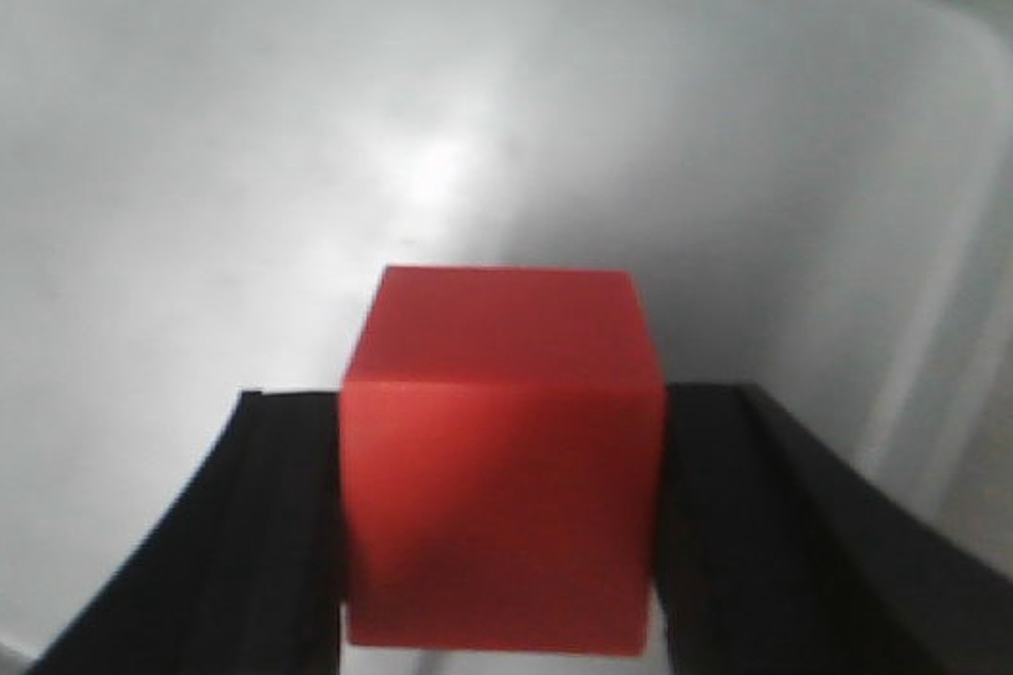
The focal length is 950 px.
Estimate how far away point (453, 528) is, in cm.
10.3
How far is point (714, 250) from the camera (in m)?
0.229
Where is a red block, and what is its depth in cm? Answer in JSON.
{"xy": [503, 399], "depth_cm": 9.9}
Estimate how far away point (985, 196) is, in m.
0.227
